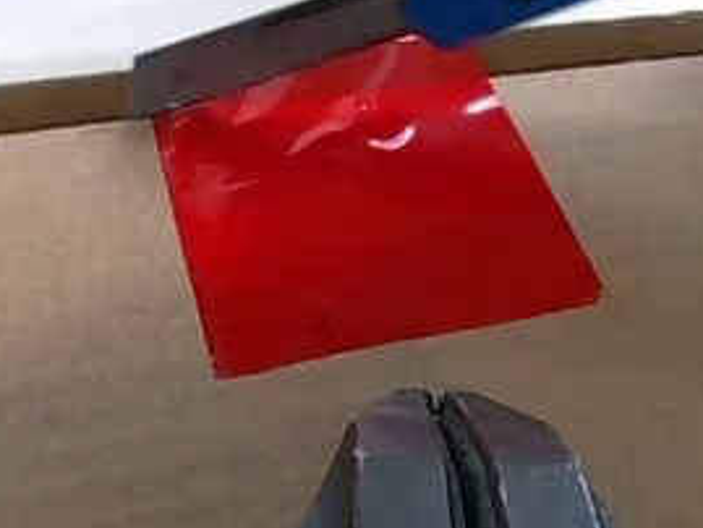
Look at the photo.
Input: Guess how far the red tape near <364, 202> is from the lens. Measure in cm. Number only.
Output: 14.5
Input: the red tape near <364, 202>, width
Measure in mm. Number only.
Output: 52
